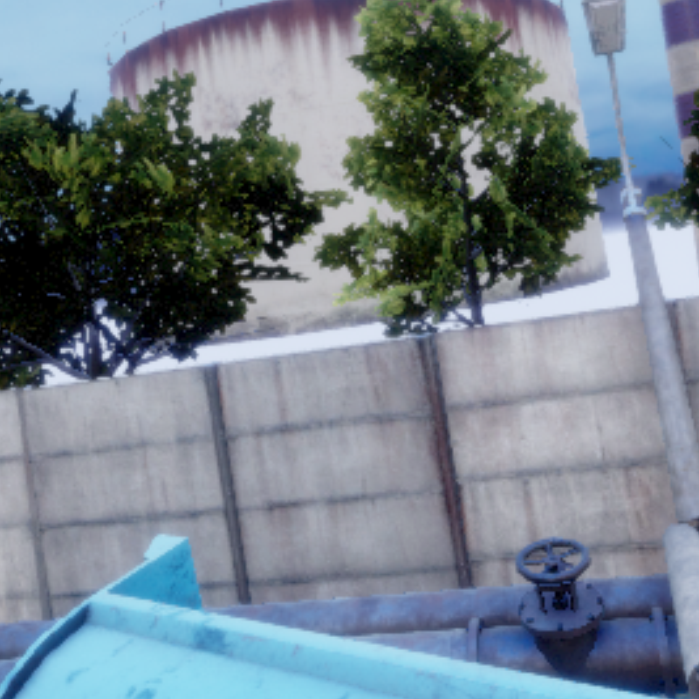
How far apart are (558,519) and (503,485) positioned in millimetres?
755

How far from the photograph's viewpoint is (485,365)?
34.2ft

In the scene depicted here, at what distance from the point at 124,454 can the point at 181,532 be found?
1.28m

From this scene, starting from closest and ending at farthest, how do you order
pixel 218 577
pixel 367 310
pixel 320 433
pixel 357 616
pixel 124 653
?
pixel 124 653 → pixel 357 616 → pixel 320 433 → pixel 218 577 → pixel 367 310

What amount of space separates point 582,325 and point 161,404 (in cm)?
558

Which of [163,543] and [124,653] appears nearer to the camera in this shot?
[124,653]

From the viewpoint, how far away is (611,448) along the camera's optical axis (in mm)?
10139

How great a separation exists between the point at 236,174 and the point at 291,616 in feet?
26.7

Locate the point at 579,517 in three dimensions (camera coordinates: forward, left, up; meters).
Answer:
(10.37, -2.80, -1.93)

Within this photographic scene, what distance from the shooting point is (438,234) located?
17840mm

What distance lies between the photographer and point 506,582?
35.2 feet

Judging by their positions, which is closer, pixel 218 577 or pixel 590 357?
pixel 590 357

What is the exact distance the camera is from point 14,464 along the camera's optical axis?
12.5 metres

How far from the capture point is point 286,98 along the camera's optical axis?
7502 cm

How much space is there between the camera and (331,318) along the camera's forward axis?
76549 millimetres

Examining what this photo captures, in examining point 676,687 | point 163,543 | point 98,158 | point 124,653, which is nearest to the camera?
point 124,653

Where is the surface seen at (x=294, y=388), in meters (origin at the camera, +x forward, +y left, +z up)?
(11.03, 0.66, -0.41)

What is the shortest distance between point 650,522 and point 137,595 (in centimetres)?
636

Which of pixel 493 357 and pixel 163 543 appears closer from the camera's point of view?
pixel 163 543

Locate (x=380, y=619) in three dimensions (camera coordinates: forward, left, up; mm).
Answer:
(9025, -360, -2604)

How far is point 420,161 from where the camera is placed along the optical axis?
16.5m

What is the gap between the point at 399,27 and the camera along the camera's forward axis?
52.9 ft

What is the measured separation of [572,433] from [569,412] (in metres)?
0.25
